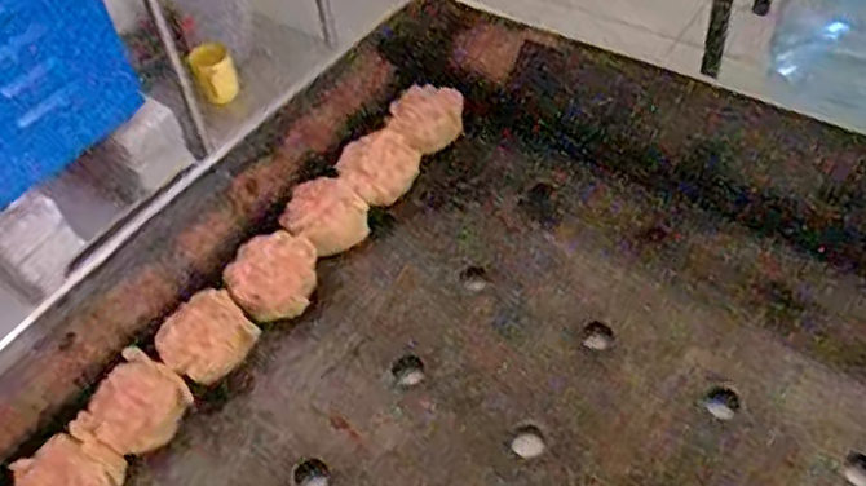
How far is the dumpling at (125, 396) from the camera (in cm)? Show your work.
Edges: (144, 351), (79, 439)
True size ~ 4.8 cm
Apparent size = sqrt((144 - 79)**2 + (439 - 351)**2) = 109 px
Focal length ~ 870 px
Depth = focal length * true size / apparent size = 870 * 4.8 / 109 = 38.3 cm
